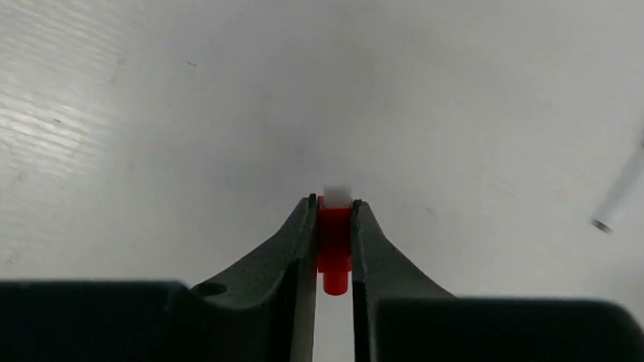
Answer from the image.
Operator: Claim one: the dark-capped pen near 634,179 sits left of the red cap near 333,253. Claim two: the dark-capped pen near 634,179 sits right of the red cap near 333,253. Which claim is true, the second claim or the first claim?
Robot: the second claim
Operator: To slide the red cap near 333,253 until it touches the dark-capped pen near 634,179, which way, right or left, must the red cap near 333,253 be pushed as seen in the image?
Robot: right
